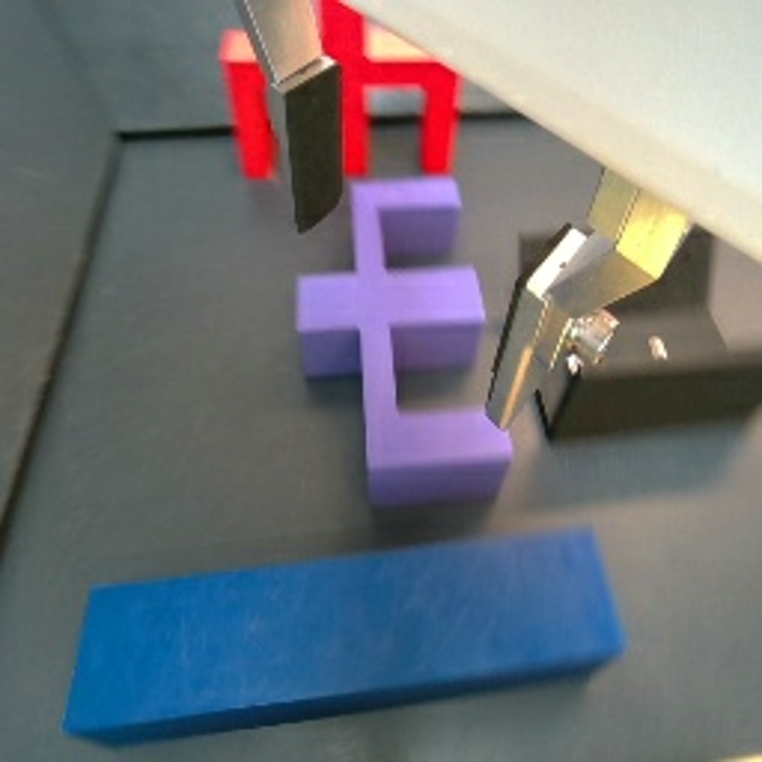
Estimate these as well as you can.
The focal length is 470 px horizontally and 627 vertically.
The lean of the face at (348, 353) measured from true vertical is 1°.
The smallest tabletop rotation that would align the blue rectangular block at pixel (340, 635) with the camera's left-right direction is 6°.
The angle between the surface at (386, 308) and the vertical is 90°.
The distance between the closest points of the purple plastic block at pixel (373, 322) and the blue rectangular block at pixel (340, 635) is 3.1 centimeters.
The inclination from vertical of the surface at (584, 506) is 90°.
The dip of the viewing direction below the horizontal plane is 54°.
